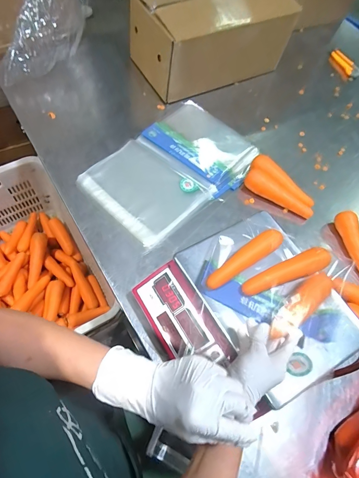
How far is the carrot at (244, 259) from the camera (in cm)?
51.5
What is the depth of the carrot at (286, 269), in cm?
50.6
